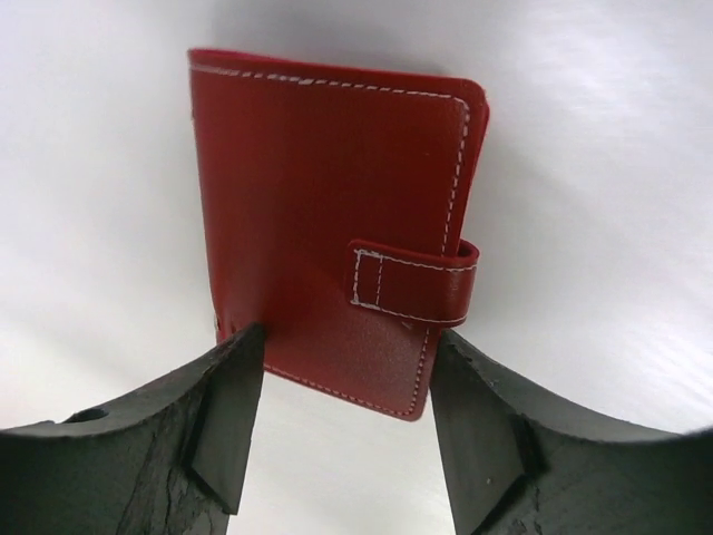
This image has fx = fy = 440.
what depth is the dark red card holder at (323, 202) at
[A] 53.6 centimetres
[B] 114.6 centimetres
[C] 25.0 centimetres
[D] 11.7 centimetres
D
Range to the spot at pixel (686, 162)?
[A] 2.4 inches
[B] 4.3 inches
B
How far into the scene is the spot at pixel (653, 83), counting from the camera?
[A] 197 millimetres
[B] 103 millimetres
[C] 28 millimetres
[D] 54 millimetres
B
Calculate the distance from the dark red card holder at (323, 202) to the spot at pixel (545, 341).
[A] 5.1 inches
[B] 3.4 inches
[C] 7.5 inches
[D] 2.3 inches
B
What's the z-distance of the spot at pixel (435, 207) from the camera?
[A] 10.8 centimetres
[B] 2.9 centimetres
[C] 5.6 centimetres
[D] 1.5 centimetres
A
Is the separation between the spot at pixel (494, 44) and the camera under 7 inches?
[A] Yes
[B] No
A
